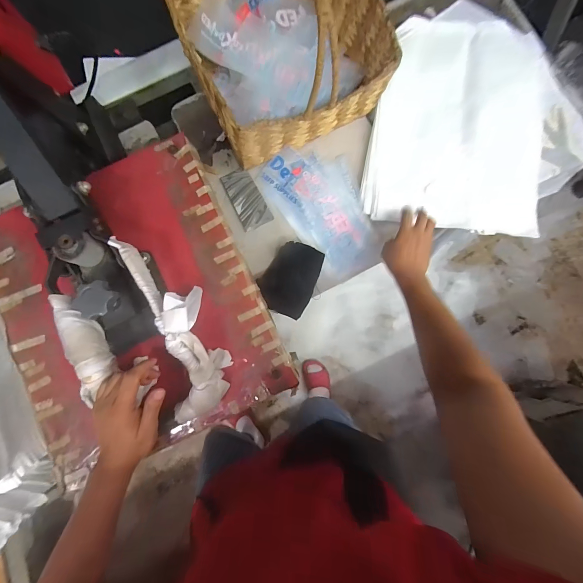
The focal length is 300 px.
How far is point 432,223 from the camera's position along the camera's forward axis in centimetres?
57.0

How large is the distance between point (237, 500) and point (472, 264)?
1400 millimetres

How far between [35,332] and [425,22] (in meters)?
1.03

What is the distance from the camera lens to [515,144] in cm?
65.4

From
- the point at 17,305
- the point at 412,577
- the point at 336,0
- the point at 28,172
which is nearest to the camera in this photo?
the point at 412,577

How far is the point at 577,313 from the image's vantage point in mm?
1365

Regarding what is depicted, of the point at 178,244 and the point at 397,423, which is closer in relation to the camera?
the point at 178,244

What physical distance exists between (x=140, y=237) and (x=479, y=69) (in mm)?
816

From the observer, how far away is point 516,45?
0.67 meters

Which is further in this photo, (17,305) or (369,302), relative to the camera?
(369,302)

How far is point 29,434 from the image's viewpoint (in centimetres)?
57.9

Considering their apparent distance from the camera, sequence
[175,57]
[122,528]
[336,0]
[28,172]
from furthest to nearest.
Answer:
[122,528]
[175,57]
[336,0]
[28,172]

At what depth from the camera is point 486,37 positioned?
2.245 ft

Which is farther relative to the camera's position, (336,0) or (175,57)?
(175,57)

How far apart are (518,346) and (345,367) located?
2.584 feet

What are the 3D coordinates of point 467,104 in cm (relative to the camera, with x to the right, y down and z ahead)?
(39.7, -42.2, 67.5)

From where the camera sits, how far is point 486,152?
2.170ft

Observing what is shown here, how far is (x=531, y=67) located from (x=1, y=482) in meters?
1.34

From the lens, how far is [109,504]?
372 millimetres

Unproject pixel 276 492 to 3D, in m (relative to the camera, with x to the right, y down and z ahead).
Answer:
(-0.021, 0.283, 0.430)

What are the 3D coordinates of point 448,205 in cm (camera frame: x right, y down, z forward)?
(33.9, -18.6, 65.1)

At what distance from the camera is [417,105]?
0.68m

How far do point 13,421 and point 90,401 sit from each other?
27.9 cm
